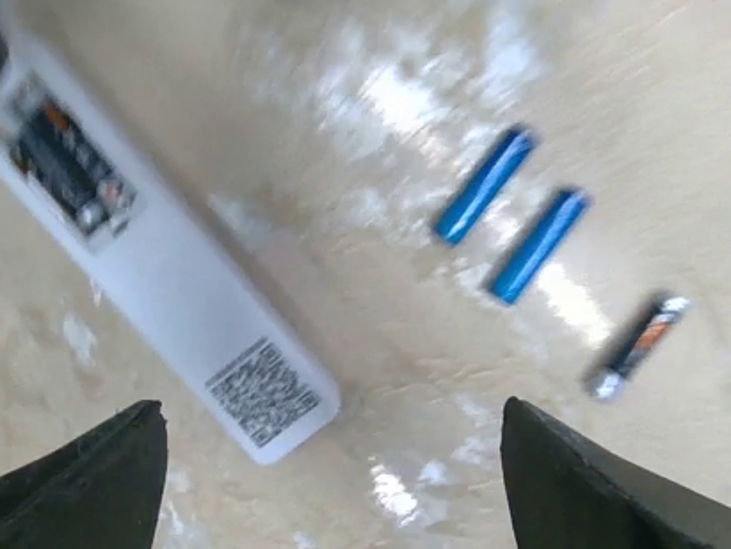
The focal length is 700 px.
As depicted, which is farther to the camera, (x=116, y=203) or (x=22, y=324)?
(x=22, y=324)

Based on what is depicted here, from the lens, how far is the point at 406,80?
23.1 cm

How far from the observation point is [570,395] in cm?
24.8

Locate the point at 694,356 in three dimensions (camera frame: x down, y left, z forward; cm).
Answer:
(2.9, -11.6, 24.9)

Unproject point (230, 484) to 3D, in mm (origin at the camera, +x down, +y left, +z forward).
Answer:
(75, 49, 245)

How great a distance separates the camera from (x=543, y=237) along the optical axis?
23.1cm

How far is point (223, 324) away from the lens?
0.216 meters

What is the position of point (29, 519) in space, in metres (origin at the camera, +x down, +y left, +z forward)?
(0.029, 0.041, 0.080)

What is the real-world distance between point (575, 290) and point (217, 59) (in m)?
0.141

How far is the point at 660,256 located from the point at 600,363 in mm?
42

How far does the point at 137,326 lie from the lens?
0.701 ft

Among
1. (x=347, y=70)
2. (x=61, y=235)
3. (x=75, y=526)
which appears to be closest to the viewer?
(x=75, y=526)

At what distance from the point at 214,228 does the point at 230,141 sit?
0.029m

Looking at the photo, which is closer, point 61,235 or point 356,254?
point 61,235

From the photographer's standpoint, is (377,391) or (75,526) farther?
(377,391)

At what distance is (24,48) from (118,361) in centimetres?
10.2

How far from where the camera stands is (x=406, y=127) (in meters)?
0.233

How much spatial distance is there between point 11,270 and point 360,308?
0.118 meters

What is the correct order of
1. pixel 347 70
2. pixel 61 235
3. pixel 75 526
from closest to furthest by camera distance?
pixel 75 526 < pixel 61 235 < pixel 347 70

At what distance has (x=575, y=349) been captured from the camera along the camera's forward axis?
0.246m

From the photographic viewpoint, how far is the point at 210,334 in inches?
8.50

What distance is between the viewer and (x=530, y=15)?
23.1cm

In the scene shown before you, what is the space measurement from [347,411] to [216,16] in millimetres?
137
